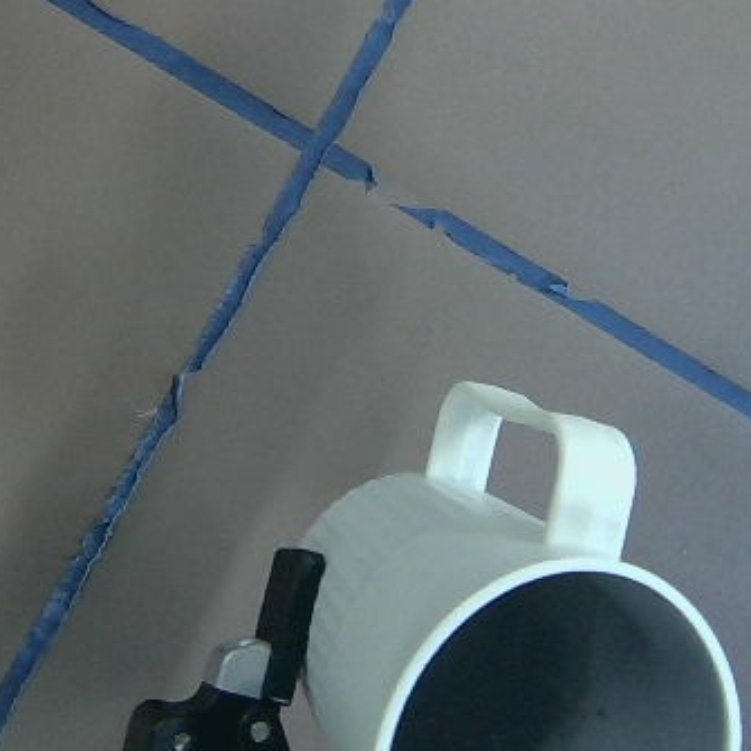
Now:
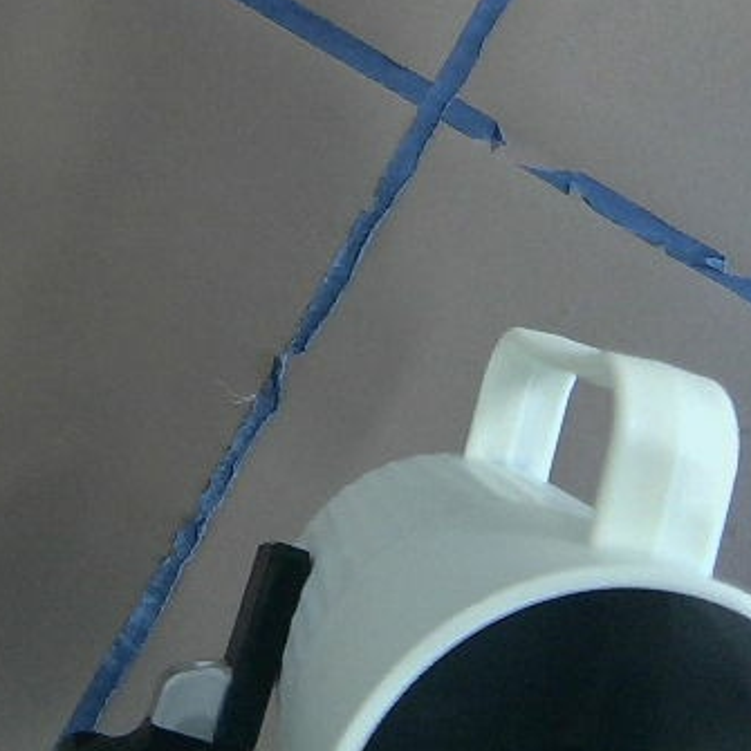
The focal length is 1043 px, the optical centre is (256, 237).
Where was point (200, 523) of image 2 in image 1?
[106, 525]
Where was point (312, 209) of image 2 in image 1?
[207, 243]
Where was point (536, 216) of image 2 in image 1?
[405, 248]
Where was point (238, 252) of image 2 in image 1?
[141, 282]
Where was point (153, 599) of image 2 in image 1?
[64, 595]
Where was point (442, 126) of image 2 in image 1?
[322, 169]
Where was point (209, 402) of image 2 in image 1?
[114, 417]
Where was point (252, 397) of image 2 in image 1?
[153, 412]
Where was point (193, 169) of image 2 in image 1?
[100, 207]
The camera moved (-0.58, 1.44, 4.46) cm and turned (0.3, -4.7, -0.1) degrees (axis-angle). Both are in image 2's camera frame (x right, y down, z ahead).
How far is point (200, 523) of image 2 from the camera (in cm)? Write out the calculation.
Same point in image 1: (106, 525)
Lens distortion: small
Corrected for the turn = (106, 525) rotated by (-0.3, 4.7, 0.1) degrees = (192, 528)
Shift in x = 192 - 200 = -8 px, too small to triangulate
Depth ≈ 37.2 cm
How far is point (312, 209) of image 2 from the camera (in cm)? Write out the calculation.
Same point in image 1: (207, 243)
Lens distortion: small
Corrected for the turn = (207, 243) rotated by (-0.3, 4.7, 0.1) degrees = (293, 248)
Shift in y = 248 - 209 = 39 px
Pixels from centre = 248 - 237 = 11 px
Depth = (focal length · move down - pixels from centre · move ahead) / shift = (1043 · 1.44 - 11 · 4.46) / 39 = (1501.92 - 49.06) / 39 = 1452.86 / 39 = 37.3 cm
